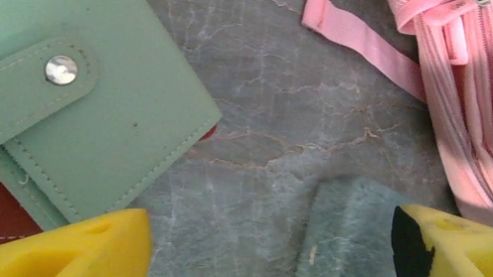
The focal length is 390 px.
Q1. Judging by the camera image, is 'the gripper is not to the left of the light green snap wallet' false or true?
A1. true

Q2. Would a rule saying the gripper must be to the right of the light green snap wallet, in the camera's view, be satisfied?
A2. yes

